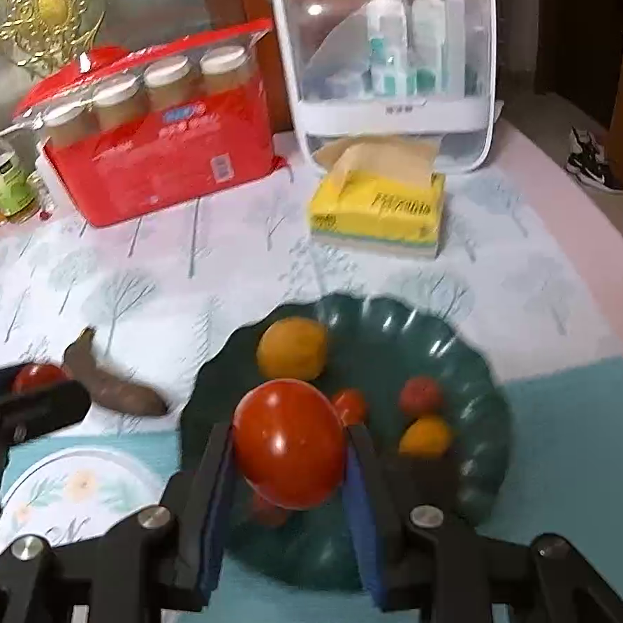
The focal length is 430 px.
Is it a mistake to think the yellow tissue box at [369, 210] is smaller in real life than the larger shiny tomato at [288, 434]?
yes
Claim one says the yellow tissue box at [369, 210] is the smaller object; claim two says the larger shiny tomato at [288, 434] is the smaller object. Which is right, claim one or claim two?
claim two
